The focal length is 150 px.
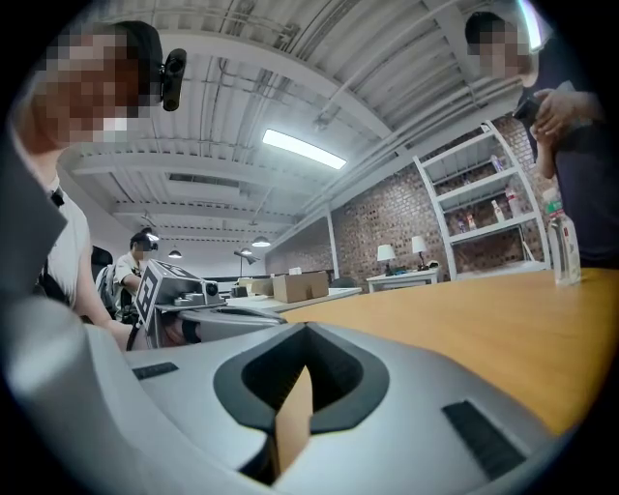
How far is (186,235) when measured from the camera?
3963mm

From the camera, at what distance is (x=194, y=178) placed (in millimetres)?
2213

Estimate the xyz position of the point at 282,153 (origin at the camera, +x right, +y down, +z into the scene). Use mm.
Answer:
(-416, -1529, 2155)

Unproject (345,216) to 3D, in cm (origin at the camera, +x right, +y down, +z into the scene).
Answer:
(76.5, -60.4, 287.8)

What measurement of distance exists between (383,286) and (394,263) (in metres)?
0.699

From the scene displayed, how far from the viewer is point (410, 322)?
266 mm

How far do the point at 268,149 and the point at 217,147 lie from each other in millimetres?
797

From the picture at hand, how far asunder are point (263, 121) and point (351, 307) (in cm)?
229.8

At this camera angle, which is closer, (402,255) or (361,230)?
(402,255)

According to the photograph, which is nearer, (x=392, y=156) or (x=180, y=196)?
(x=392, y=156)

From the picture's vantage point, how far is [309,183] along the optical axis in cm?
290.8

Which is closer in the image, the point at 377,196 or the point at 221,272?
the point at 377,196

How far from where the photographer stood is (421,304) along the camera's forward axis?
1.199ft

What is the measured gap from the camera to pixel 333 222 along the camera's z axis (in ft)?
10.396

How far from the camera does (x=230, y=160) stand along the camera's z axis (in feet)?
6.736

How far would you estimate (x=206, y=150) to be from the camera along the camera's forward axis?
5.713ft

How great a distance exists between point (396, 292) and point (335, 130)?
7.445 feet

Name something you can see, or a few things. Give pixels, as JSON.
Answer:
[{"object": "bottle", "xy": [564, 250]}]
